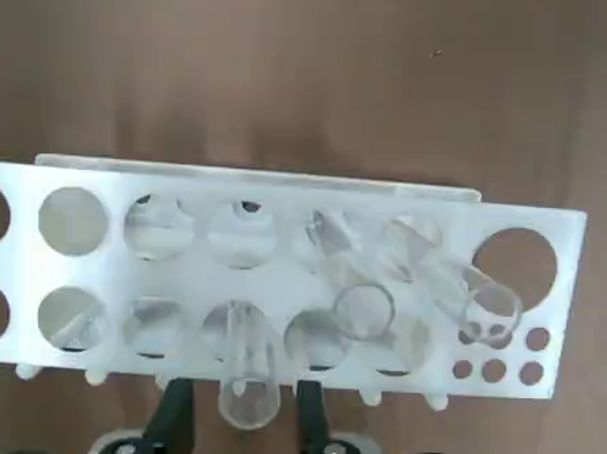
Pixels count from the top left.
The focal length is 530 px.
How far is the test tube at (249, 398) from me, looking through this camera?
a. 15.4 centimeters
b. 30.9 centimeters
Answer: a
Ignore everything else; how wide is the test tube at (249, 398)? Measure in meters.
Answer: 0.016 meters
